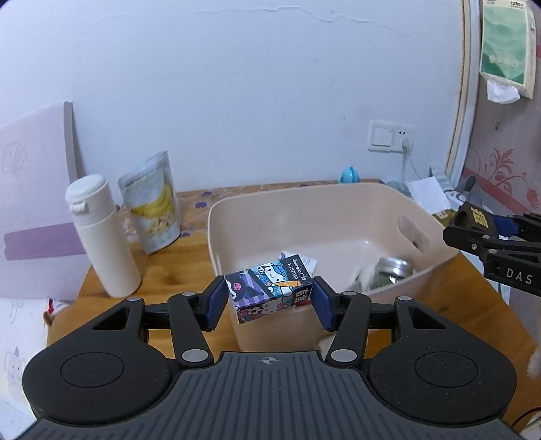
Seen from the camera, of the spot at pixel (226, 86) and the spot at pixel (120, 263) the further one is the spot at pixel (226, 86).
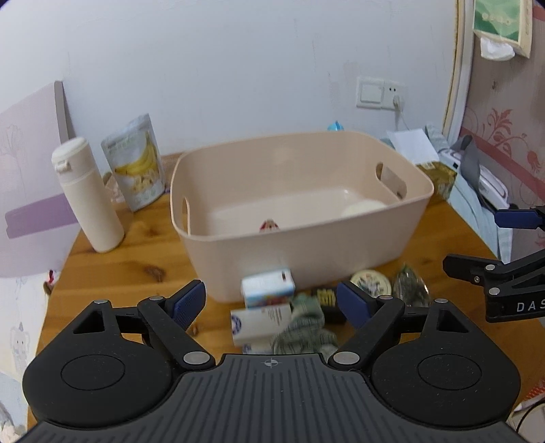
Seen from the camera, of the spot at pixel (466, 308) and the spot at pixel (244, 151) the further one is the spot at pixel (244, 151).
